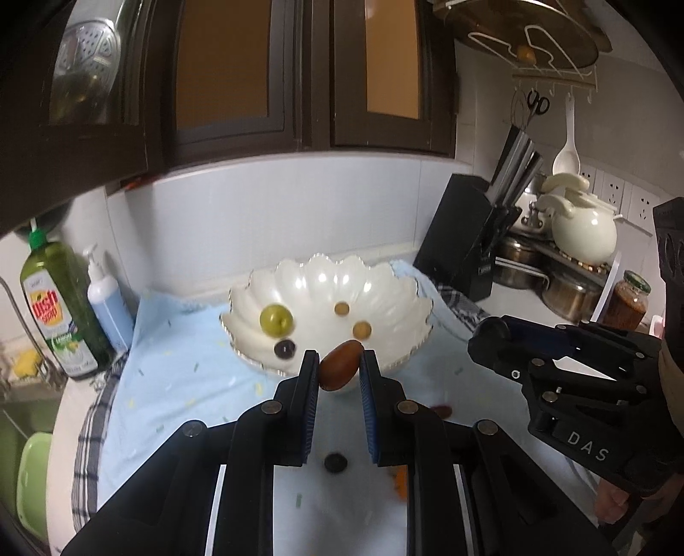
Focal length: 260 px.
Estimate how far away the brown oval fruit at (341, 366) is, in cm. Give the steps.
Physical size ≈ 1.5 cm
Edge pixels: (328, 353), (352, 376)
Apparent size = √((352 − 328)² + (376 − 353)²) = 33 px
Depth = focal length × physical size / apparent size = 260 × 1.5 / 33 = 11.8 cm
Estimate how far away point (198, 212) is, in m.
0.36
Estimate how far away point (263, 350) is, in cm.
33.6
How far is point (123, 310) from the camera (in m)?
0.32
